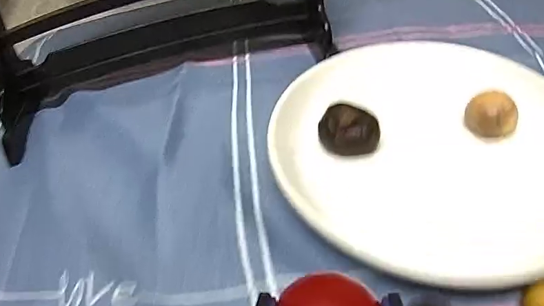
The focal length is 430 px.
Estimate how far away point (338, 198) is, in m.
0.281
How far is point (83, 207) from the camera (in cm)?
29.0
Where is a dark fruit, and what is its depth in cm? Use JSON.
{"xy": [349, 129], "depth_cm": 29.9}
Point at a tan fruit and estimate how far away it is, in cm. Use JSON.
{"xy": [491, 114], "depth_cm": 30.7}
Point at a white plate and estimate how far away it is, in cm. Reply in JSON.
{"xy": [440, 235], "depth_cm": 26.2}
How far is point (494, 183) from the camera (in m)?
0.291
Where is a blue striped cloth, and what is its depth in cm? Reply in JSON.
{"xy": [85, 207], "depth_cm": 28.9}
